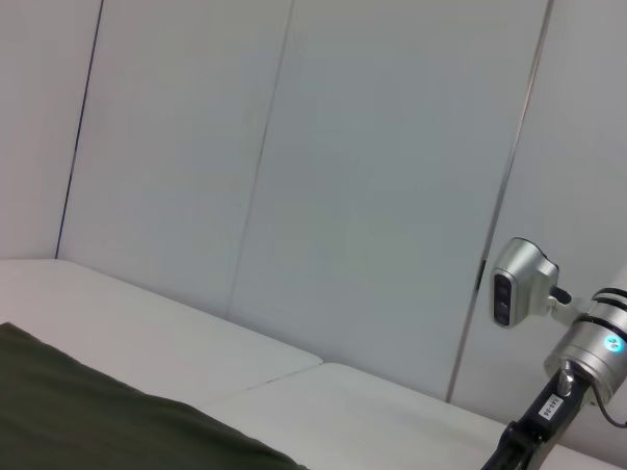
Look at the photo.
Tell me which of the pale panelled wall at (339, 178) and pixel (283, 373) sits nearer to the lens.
Pixel (283, 373).
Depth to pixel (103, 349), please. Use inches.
Approximately 30.1 inches.
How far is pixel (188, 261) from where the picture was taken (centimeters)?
Approximately 108.3 centimeters.
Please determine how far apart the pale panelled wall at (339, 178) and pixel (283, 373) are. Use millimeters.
Approximately 310 millimeters.
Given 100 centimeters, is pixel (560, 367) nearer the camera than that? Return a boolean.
True
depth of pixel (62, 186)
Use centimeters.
Approximately 116.9 centimeters.
